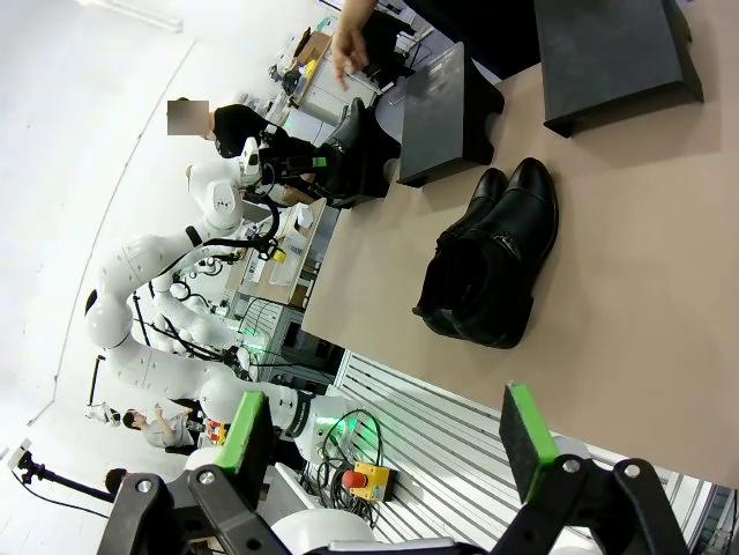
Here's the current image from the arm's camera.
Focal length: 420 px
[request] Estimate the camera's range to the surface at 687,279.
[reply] Approximately 0.32 m
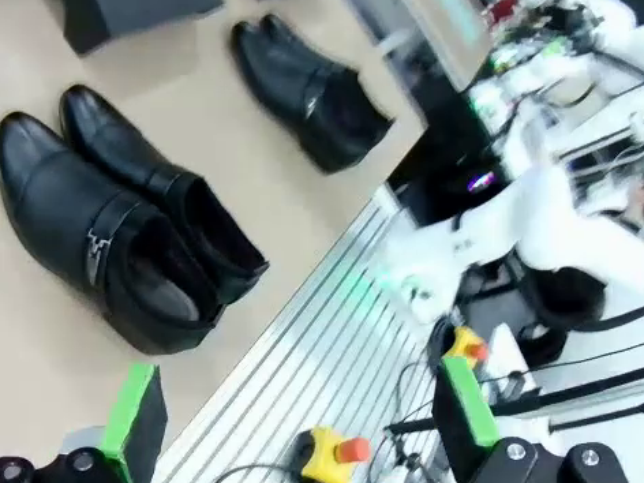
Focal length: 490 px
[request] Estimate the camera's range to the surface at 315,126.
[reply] Approximately 0.69 m
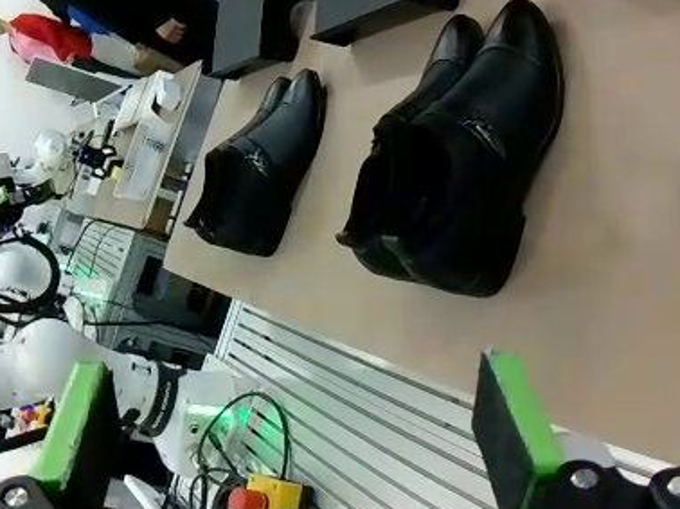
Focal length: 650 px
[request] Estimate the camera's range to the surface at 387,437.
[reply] Approximately 0.78 m
